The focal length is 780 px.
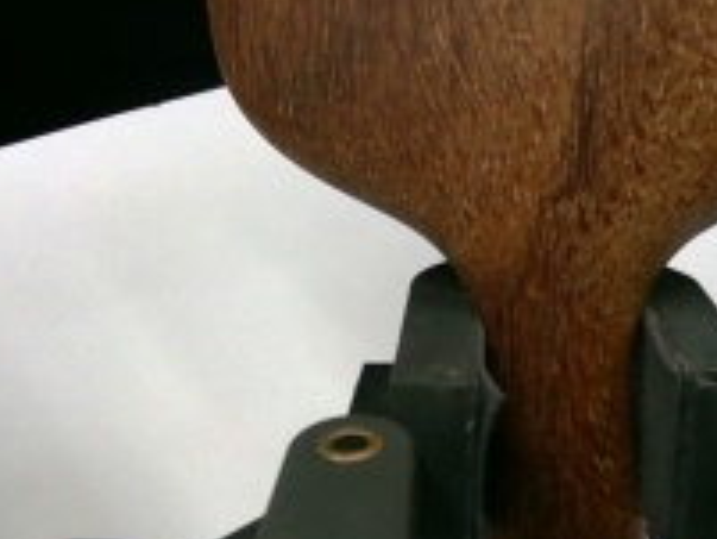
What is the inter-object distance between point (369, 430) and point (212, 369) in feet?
0.781

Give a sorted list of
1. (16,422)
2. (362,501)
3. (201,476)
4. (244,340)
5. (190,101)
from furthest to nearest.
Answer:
1. (190,101)
2. (244,340)
3. (16,422)
4. (201,476)
5. (362,501)

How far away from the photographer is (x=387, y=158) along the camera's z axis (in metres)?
0.079

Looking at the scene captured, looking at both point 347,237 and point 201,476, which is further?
point 347,237

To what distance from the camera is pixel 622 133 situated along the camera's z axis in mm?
73

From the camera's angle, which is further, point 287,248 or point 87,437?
point 287,248

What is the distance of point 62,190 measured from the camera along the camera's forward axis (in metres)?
0.421

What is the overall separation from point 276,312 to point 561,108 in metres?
0.260

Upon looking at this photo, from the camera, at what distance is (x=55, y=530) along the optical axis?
249 millimetres

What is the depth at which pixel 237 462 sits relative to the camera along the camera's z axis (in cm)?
26.3

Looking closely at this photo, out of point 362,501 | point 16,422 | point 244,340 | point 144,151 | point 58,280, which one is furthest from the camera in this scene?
point 144,151

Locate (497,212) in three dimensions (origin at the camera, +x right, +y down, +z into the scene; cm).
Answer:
(1.4, -0.6, 7.7)

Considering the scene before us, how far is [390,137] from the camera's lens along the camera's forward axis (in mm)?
79

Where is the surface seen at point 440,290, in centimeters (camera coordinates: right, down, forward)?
(1.0, 0.2, 9.0)

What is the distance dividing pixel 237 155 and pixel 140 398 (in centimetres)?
18.4

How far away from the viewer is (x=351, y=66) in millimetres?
79

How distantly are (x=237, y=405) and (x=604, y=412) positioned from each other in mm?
217

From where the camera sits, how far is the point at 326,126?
8.0 centimetres

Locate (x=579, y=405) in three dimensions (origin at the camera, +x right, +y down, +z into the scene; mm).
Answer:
(24, 15, 80)

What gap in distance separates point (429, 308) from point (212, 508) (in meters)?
0.184

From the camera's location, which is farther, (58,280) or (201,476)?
(58,280)

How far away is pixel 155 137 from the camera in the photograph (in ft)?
1.526
